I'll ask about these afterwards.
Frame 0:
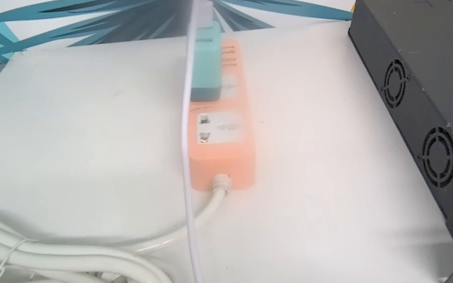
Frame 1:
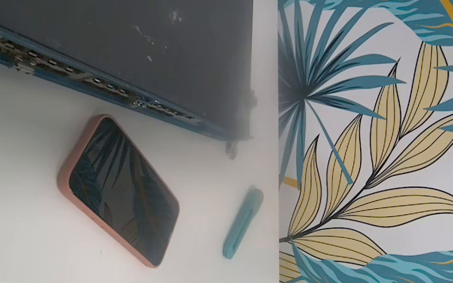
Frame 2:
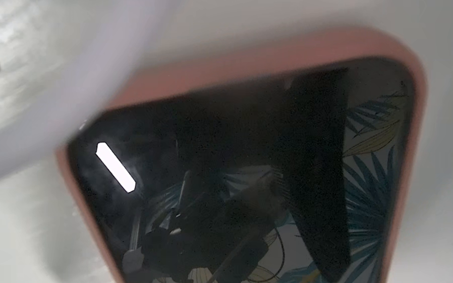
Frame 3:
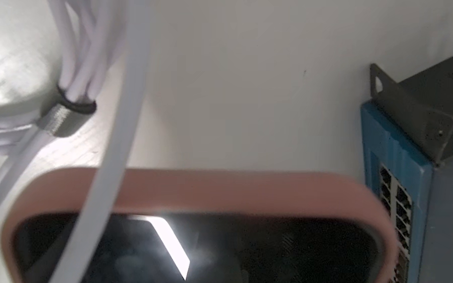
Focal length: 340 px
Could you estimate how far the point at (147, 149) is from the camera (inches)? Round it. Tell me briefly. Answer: Maybe 6 in.
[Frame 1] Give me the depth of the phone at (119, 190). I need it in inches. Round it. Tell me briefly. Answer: About 11 in.
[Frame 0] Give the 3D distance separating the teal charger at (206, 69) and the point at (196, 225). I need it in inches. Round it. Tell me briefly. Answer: Around 4 in.
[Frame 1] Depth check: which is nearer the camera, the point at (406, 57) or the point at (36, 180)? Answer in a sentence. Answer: That would be the point at (36, 180).
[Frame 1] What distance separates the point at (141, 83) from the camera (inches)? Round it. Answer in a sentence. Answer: That's 11 in.
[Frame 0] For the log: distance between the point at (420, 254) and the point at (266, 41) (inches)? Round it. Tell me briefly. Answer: Roughly 11 in.
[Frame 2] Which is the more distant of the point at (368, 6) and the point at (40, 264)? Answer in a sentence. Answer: The farther one is the point at (40, 264).
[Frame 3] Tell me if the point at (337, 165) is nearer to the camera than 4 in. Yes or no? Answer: No.
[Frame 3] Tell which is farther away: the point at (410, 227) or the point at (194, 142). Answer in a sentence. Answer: The point at (410, 227) is more distant.
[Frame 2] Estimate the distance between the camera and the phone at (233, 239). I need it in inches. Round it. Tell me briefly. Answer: Roughly 3 in from the viewpoint.
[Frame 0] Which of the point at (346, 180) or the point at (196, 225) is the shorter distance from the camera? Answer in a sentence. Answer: The point at (196, 225) is closer to the camera.
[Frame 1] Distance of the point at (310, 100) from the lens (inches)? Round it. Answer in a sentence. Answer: It's roughly 30 in from the lens.
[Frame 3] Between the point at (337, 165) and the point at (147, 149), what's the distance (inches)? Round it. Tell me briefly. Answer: Straight line: 4 in.
